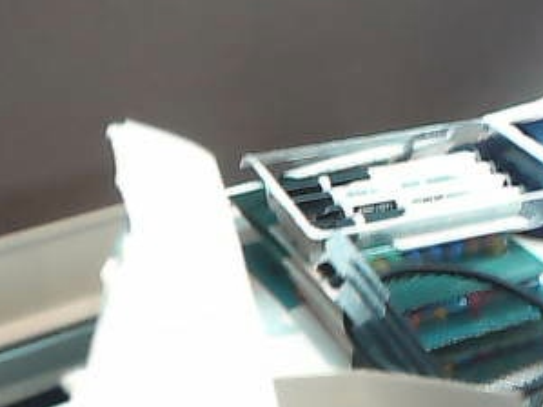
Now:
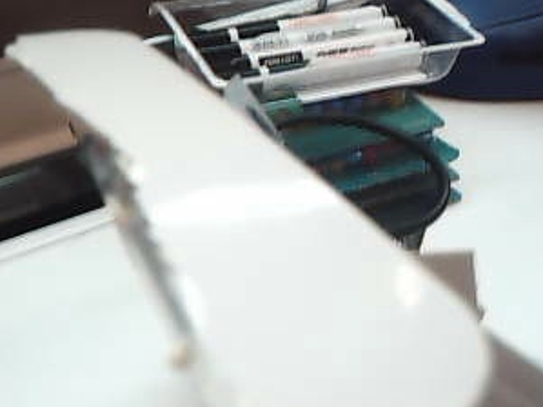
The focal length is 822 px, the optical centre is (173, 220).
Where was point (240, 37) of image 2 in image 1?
[332, 185]
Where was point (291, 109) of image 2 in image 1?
[389, 257]
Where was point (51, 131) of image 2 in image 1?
hidden
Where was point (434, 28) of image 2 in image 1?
[532, 173]
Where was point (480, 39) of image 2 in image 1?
out of view
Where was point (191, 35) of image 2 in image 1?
[283, 184]
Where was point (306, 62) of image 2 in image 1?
[401, 210]
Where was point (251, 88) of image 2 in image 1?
[350, 238]
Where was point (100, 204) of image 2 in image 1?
hidden
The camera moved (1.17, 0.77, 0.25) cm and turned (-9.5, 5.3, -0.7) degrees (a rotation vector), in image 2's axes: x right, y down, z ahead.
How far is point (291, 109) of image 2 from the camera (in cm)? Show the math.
Match in image 1: (389, 257)
Lens distortion: small
Corrected for the turn = (389, 257) rotated by (9.5, -5.3, 0.7) degrees = (311, 123)
Parallax in x = 311 - 291 = 20 px
Pixels from centre = 311 - 173 = 138 px
Depth = (focal length * move right - pixels from centre * move ahead) / parallax = (822 * 1.17 - 138 * 0.25) / 20 = (961.74 - 34.5) / 20 = 927.24 / 20 = 46.4 cm
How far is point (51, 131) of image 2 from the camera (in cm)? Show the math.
Match in image 1: hidden, so can't triangulate
Depth: about 53.9 cm
